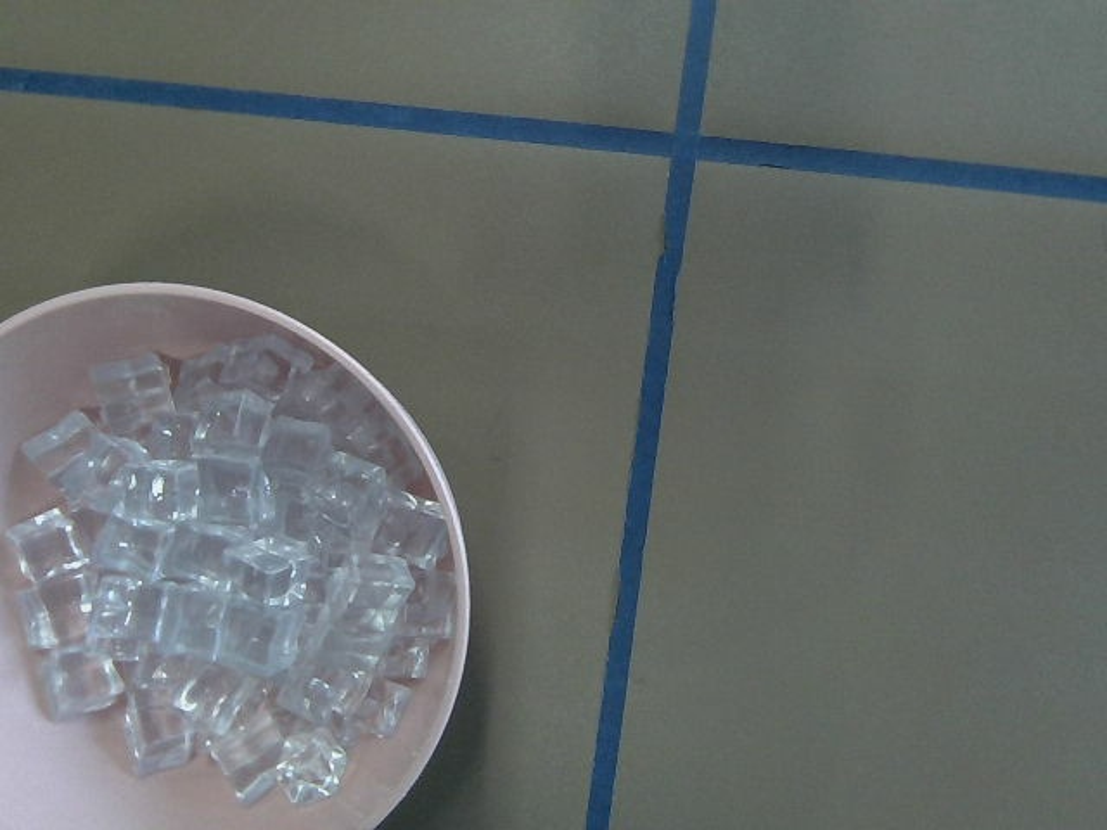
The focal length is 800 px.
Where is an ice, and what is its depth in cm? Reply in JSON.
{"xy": [44, 540], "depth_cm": 31.1}
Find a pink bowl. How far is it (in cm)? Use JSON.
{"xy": [66, 777], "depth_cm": 30.1}
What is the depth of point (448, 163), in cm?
33.8
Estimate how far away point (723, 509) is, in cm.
33.8
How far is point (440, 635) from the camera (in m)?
0.29
